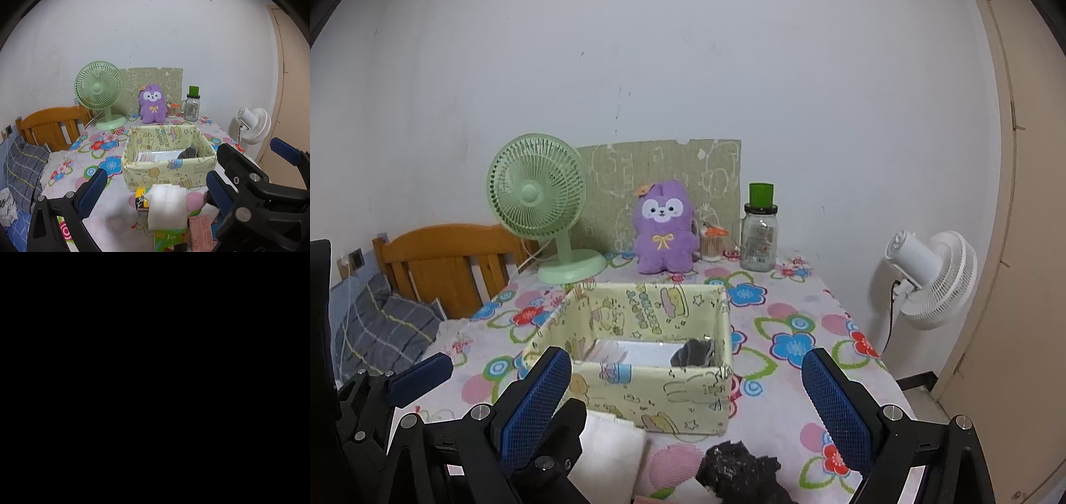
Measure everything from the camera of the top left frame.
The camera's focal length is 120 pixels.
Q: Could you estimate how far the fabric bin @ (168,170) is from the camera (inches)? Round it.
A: approximately 9 in
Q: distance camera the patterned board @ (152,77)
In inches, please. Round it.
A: approximately 24 in
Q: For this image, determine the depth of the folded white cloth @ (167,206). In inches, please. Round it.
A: approximately 7 in
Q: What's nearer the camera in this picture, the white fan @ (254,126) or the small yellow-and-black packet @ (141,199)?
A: the small yellow-and-black packet
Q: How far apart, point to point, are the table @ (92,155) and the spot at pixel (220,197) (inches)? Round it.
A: approximately 16 in
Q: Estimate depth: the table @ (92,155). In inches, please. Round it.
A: approximately 15 in
